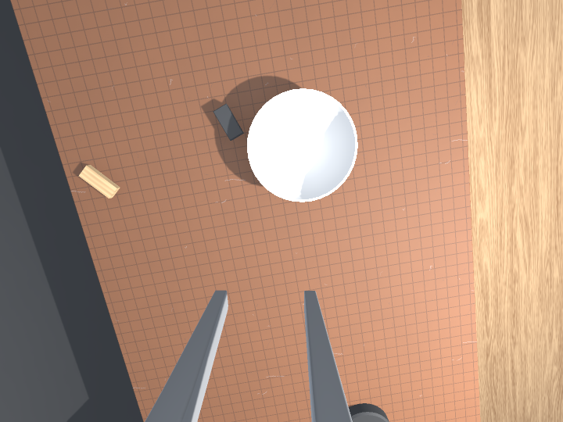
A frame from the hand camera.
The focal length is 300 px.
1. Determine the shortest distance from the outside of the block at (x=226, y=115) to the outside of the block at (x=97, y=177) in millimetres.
167 millimeters
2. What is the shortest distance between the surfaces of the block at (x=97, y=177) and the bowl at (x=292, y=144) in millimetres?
189 millimeters
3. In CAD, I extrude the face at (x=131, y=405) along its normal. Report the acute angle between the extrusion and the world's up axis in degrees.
90°
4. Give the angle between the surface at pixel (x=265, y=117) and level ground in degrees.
58°
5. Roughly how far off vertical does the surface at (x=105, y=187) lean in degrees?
90°
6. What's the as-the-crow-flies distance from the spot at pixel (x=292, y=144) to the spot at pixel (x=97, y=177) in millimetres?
267 millimeters
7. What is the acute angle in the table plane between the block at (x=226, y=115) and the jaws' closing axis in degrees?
61°
